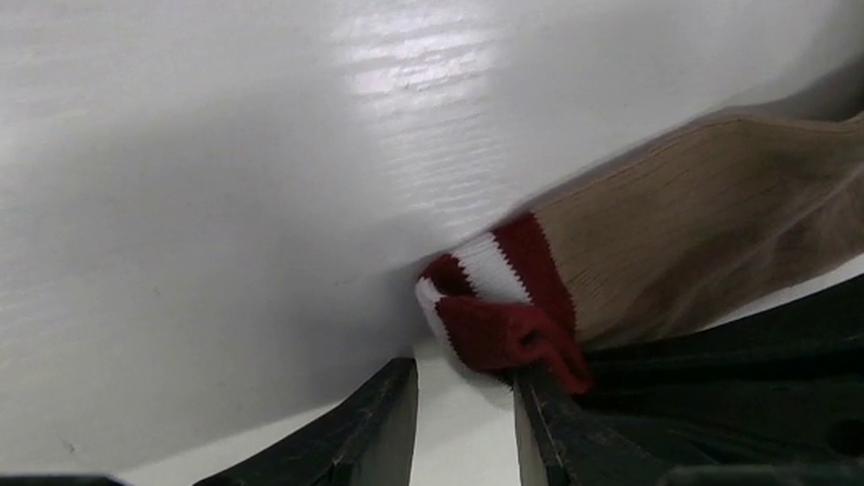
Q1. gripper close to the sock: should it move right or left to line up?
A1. right

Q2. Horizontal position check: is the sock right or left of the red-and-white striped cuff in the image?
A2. right

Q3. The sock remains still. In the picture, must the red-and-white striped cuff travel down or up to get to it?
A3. up

